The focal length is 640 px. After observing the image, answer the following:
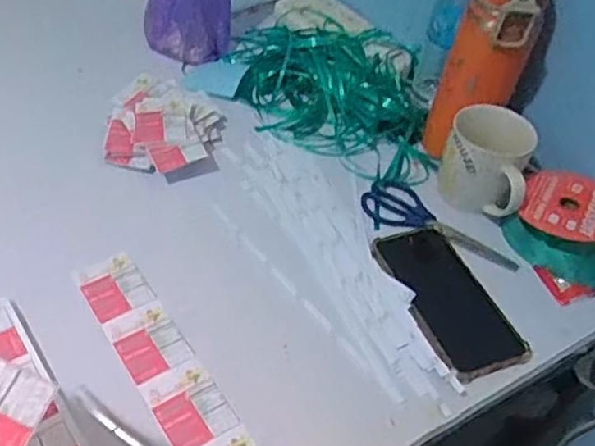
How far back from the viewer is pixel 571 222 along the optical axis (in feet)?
2.165

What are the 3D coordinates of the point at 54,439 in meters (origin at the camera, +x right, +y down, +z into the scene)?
(-0.189, 0.168, 0.475)

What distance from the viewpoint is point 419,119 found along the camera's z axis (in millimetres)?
804

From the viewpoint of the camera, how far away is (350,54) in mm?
836

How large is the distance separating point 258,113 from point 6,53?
0.363 m

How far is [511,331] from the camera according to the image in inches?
23.92

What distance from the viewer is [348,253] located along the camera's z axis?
2.144 feet

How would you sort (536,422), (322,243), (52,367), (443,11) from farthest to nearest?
1. (536,422)
2. (443,11)
3. (322,243)
4. (52,367)

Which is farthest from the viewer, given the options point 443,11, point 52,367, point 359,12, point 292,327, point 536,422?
point 359,12

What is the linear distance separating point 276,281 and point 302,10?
485 mm

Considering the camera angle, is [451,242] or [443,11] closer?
[451,242]

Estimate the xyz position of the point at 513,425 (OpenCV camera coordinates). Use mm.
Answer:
(295, 280, 892)

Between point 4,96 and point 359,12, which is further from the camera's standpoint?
point 359,12

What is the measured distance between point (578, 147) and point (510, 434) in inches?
16.46

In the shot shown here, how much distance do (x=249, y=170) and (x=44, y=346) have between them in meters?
0.305

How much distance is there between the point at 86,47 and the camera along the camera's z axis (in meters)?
0.880

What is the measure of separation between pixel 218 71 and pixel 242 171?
0.192 m

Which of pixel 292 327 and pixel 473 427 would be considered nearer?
pixel 292 327

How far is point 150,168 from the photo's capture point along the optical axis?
69.6 cm

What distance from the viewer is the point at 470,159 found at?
0.679m

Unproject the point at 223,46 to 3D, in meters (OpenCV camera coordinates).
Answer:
(-0.102, -0.241, 0.877)

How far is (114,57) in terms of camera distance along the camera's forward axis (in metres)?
0.871

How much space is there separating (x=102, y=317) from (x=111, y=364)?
51mm
